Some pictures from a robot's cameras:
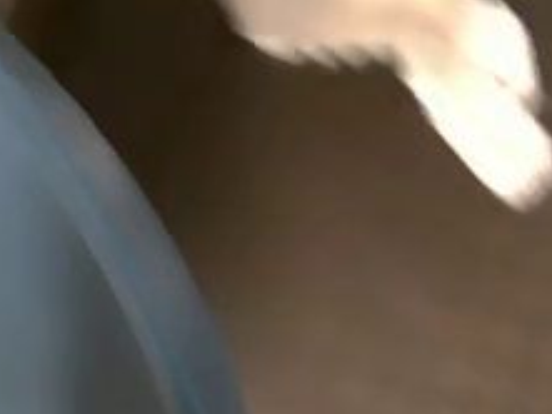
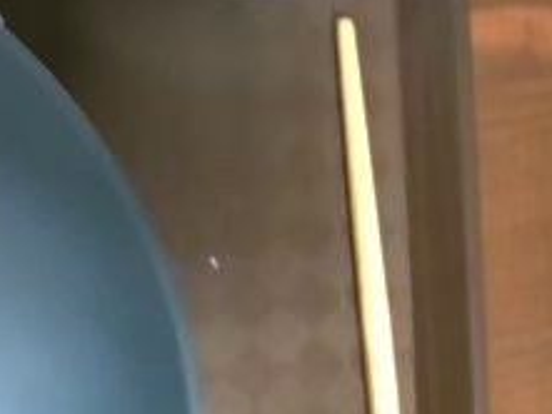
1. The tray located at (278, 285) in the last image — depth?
The camera's distance to the tray located at (278, 285) in the last image comes out to 8.2 inches.
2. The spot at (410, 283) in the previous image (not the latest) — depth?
The spot at (410, 283) in the previous image (not the latest) appears at a camera distance of 11.3 inches.
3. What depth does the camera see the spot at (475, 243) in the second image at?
Measured from the camera, the spot at (475, 243) in the second image is 9.2 inches away.
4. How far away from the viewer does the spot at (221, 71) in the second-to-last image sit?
The distance between the lens and the spot at (221, 71) in the second-to-last image is 11.2 inches.
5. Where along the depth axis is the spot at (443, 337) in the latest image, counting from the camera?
The z-distance from the camera to the spot at (443, 337) in the latest image is 8.9 inches.
